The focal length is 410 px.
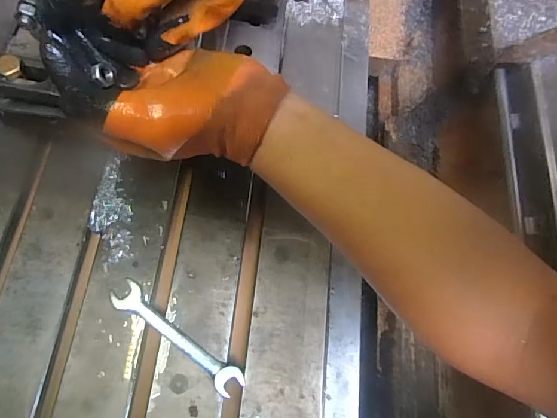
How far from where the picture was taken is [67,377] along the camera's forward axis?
1.395 ft

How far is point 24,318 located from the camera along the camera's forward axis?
0.44 m

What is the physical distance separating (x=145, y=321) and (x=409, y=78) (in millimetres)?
1104

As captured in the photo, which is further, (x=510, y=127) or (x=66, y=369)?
(x=510, y=127)

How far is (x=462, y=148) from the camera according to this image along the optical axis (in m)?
1.07

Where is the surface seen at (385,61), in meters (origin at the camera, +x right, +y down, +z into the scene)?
(0.329, -0.466, 1.328)

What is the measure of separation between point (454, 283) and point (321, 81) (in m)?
0.42

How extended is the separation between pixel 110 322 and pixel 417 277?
0.35 meters

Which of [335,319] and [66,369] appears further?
[335,319]

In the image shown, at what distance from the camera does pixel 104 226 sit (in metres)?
0.49

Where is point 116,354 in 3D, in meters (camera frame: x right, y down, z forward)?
(-0.185, 0.164, 0.443)

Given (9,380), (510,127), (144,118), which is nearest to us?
(144,118)

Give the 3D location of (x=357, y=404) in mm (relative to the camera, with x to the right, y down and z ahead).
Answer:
(98, 251, 539)

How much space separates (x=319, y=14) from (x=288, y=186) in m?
0.49

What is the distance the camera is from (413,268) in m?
0.28

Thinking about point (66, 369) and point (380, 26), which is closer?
point (66, 369)

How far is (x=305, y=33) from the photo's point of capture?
0.64m

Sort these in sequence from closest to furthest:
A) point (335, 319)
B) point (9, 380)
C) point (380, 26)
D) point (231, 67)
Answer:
point (231, 67)
point (9, 380)
point (335, 319)
point (380, 26)

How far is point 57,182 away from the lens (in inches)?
20.03

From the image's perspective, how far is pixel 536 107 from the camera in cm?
77.2

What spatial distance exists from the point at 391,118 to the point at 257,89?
1047 millimetres

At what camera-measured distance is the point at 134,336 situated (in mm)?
452

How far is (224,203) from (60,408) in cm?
29.5
